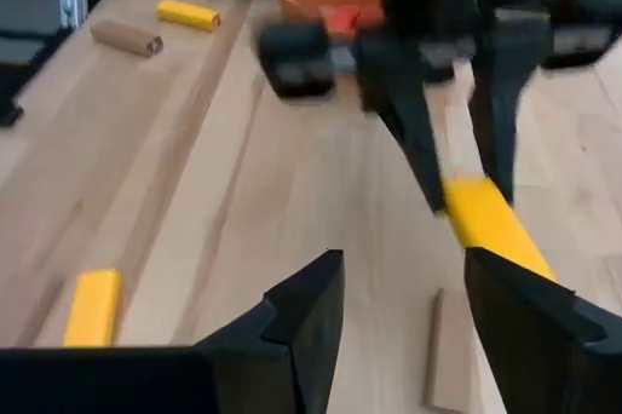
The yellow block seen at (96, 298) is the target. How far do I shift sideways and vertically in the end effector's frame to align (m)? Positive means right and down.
-0.186, 0.091
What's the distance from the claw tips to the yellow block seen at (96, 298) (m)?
0.237
